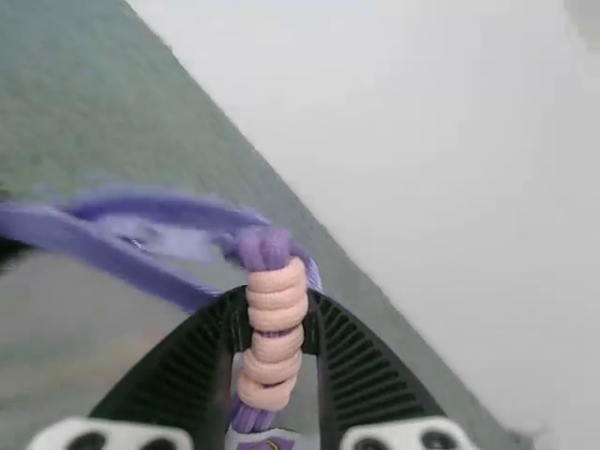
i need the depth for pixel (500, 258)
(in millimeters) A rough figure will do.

488 millimetres

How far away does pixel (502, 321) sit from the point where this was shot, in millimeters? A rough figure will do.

519 millimetres

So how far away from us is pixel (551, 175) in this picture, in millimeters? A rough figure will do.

437 millimetres

